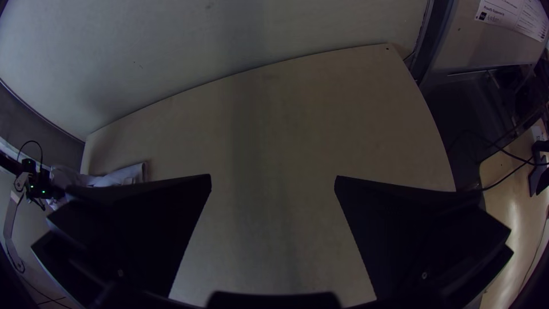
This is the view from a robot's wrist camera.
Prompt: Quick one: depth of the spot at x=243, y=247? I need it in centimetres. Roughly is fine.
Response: Approximately 29 cm.

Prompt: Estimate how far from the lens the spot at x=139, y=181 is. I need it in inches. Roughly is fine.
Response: Approximately 15 in.

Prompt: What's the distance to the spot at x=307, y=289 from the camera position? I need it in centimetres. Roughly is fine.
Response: Approximately 24 cm.

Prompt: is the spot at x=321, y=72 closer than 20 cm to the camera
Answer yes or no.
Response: No.

